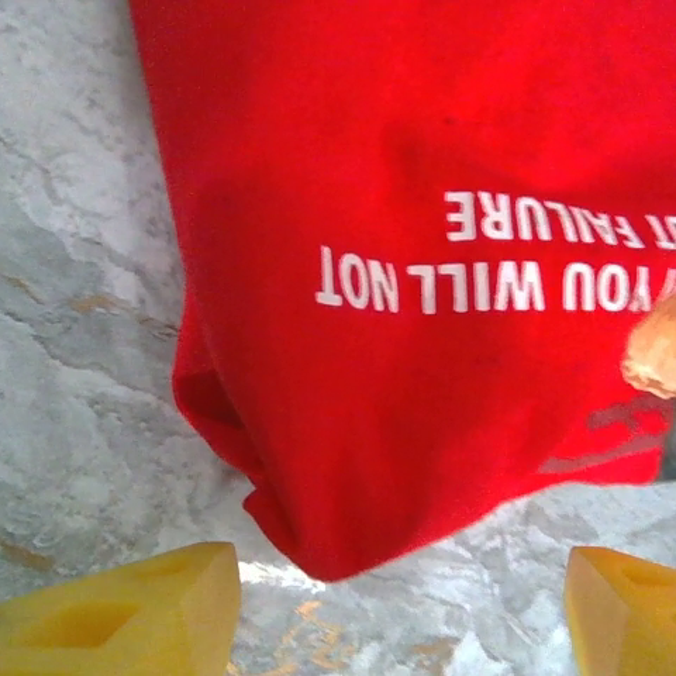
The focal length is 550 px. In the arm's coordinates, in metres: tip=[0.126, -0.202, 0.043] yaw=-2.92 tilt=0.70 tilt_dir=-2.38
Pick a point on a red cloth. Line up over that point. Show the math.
Red cloth: pixel (348, 127)
Going straight down, the gripper lands at: (366, 535)
Error right in the image ≈ 0.005 m (measured parallel to the ground, though from here the point appears left of the landing spot)
Error up in the image ≈ 0.073 m
Image right, in the arm's axes = (cos(yaw), sin(yaw)) = (cos(-2.92), sin(-2.92)) = (-0.976, -0.220)
Image up, in the arm's axes = (-sin(yaw), cos(yaw)) = (0.220, -0.976)
Move = error right · image right + error up · image up = 0.005 · (-0.976, -0.220) + 0.073 · (0.220, -0.976) = (0.011, -0.072) m
New position = tip + move = (0.126, -0.202) + (0.011, -0.072) = (0.137, -0.274) m
Length of the move = √(0.011² + (-0.072)²) = 0.073 m
Lined up before moving (within 0.02 m)? 0.073 ≥ 0.02, so no
